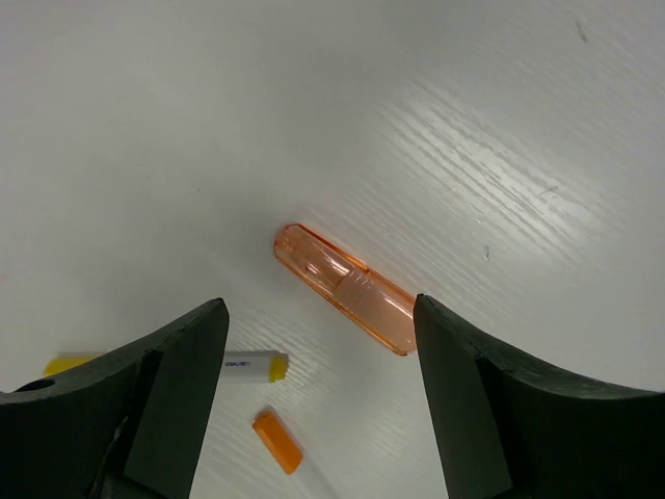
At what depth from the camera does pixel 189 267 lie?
207 mm

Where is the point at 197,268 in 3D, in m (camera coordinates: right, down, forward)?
(-0.069, 0.008, 0.207)

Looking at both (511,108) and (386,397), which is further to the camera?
(386,397)

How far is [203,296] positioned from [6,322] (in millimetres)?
107

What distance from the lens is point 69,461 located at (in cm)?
6.2

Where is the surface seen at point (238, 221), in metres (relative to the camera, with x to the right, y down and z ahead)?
(-0.047, -0.015, 0.203)

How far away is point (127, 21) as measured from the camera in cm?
19.1

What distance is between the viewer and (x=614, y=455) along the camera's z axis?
4.9cm

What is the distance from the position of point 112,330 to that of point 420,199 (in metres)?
0.172

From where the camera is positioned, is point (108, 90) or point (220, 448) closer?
point (108, 90)

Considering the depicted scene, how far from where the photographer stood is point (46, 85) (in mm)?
196

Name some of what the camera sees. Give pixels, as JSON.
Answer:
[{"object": "clear orange marker", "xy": [346, 289]}]

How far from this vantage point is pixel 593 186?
0.197m

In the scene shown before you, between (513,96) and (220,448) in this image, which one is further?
(220,448)

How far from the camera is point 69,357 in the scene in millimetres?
216

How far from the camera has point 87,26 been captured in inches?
7.53

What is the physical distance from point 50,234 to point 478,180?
21.6 cm

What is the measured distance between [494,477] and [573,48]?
194 millimetres
